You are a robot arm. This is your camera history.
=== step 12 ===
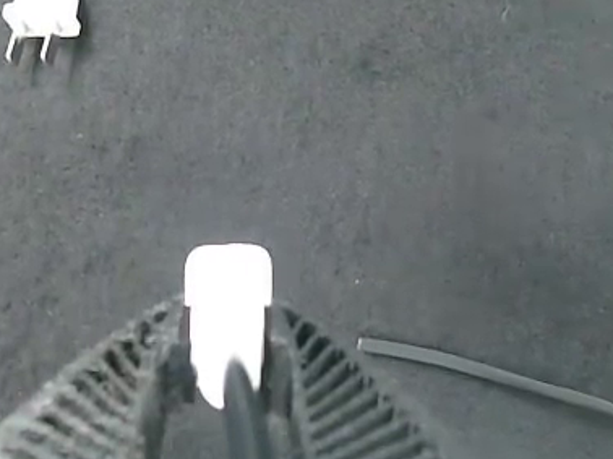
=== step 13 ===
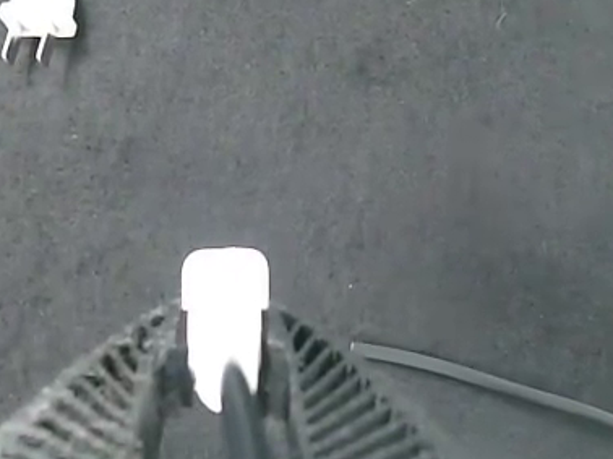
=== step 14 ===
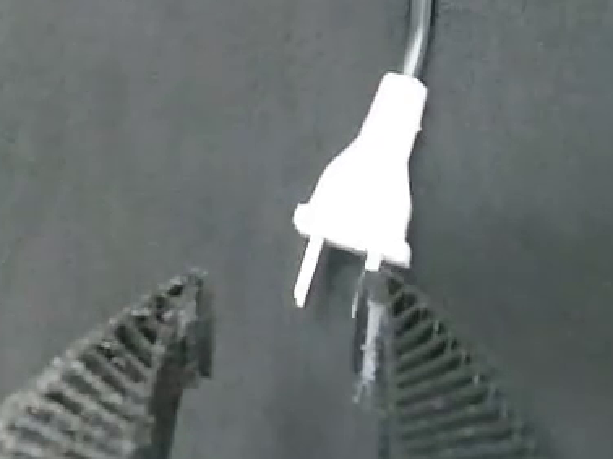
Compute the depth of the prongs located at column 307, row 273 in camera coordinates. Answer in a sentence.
From the lens, the prongs located at column 307, row 273 are about 16.3 centimetres away.
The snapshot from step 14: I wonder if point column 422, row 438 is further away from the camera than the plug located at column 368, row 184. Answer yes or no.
no
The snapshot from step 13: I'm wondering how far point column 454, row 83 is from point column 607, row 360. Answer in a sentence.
The vector from point column 607, row 360 to point column 454, row 83 has a length of 9.8 centimetres.
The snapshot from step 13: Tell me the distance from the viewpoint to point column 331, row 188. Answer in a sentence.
Along the camera's viewing axis, point column 331, row 188 is 23.4 centimetres out.
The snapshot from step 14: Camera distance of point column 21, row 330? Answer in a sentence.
Point column 21, row 330 has a depth from the camera of 16.7 centimetres.
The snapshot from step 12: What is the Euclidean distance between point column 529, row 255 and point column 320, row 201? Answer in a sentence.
In the real scene, point column 529, row 255 and point column 320, row 201 are separated by 6.7 centimetres, point to point.
